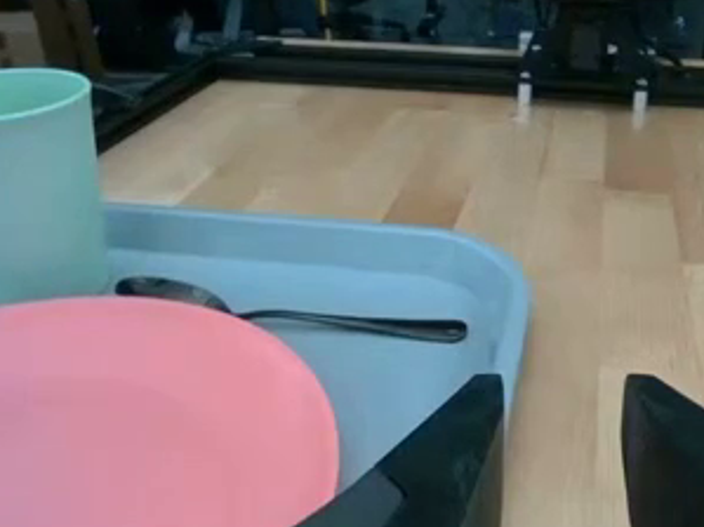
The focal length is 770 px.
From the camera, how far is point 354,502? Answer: 0.068 meters.
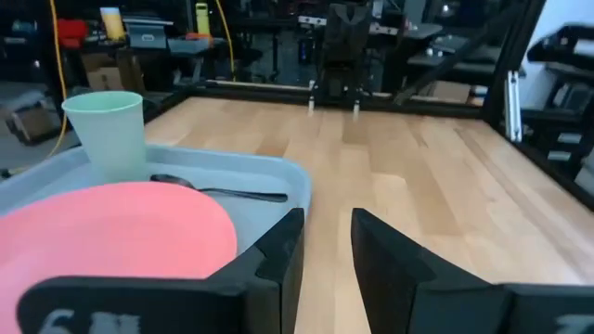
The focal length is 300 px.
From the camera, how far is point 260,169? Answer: 0.441 meters.
